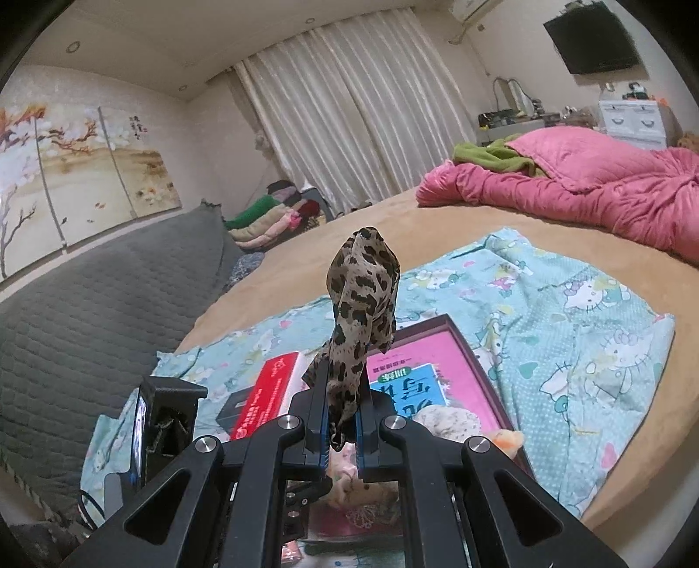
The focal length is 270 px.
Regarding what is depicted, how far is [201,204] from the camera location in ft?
6.257

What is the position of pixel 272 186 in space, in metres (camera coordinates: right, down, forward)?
(-0.776, -1.222, 2.671)

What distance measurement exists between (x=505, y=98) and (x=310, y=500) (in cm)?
390.6

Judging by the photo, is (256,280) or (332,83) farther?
(332,83)

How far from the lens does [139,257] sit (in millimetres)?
1005

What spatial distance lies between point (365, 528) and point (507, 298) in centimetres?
40.2

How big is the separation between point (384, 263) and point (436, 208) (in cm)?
110.8

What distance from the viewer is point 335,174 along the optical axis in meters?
2.686

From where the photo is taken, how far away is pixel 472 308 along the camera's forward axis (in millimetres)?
433

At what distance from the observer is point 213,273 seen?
149.8 centimetres

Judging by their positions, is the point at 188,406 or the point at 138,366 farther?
the point at 138,366

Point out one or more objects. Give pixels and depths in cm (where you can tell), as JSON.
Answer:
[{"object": "box", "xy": [463, 345], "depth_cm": 35.1}, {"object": "pink quilt", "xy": [590, 192]}, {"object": "leopard-print scrunchie", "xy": [363, 306], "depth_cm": 9.4}]

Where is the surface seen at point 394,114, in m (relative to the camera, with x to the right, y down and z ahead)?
(0.539, -2.004, 2.400)

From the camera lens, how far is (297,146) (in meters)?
2.520

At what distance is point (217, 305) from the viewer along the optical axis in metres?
1.221

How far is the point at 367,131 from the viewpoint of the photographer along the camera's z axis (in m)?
2.489

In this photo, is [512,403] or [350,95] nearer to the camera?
[512,403]

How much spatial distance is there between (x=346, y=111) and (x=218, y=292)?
2.289 m
